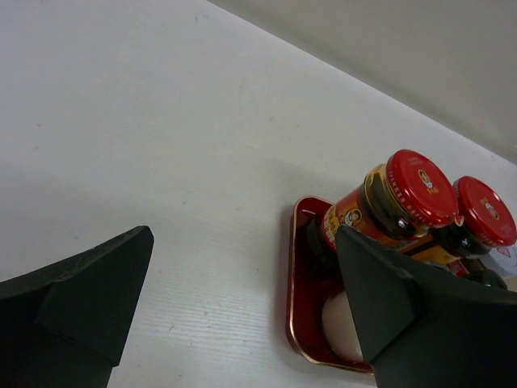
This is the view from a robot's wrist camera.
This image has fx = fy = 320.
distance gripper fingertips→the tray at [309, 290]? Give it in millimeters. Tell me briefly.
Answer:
approx 178mm
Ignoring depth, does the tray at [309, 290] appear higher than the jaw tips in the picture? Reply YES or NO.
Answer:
NO.
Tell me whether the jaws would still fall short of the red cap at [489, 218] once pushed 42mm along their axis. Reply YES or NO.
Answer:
YES
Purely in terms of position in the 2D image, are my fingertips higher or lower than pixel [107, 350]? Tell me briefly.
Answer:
In the 2D image, the fingertips appear higher than pixel [107, 350].
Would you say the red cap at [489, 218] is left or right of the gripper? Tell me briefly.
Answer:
My answer: right.
